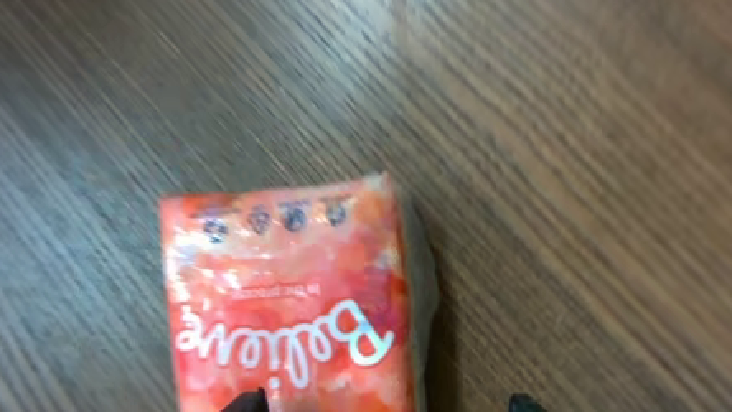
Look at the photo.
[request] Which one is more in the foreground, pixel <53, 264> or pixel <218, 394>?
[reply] pixel <218, 394>
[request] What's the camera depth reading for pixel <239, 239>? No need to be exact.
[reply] 10 cm
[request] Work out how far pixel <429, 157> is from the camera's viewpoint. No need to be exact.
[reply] 13 cm
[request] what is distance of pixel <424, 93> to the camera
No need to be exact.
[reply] 13 cm
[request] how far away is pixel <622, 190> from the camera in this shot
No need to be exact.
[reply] 12 cm
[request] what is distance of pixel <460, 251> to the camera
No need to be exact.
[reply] 12 cm
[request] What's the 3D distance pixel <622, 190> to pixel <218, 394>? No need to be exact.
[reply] 9 cm
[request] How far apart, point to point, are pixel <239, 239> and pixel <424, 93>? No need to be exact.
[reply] 6 cm
